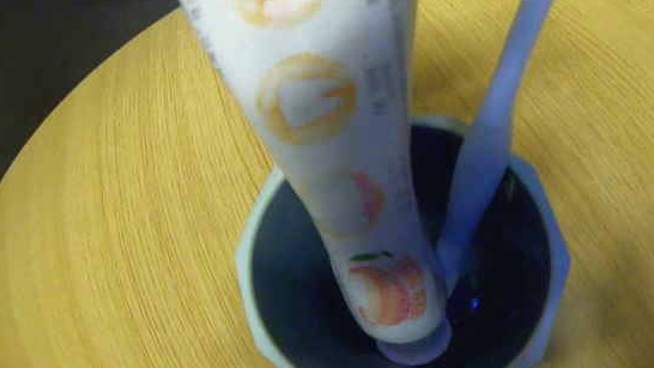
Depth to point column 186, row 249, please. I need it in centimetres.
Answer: 26.0 centimeters
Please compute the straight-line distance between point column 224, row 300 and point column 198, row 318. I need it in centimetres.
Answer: 3.0 centimeters
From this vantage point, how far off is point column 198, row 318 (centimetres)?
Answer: 24.8 centimeters
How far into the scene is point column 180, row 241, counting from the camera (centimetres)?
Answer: 26.3 centimeters
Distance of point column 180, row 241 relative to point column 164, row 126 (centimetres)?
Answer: 10.5 centimeters
